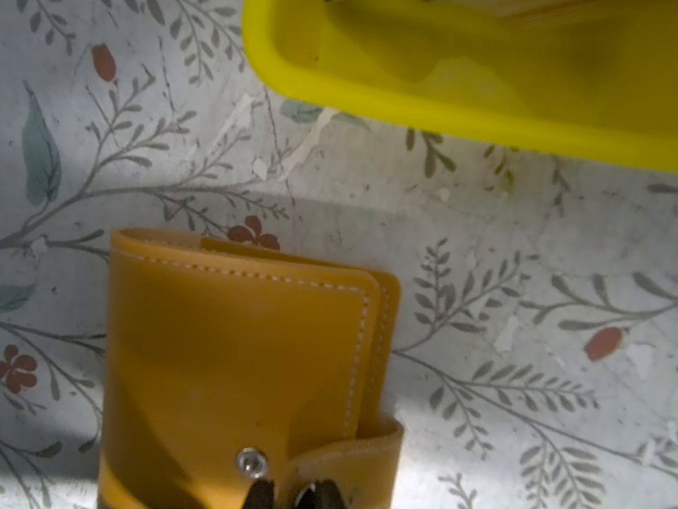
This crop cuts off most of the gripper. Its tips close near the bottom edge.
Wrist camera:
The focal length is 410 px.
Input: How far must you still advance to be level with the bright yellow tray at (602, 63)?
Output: Approximately 0.051 m.
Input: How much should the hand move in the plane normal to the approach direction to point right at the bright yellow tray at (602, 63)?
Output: Right 0.079 m and up 0.085 m.
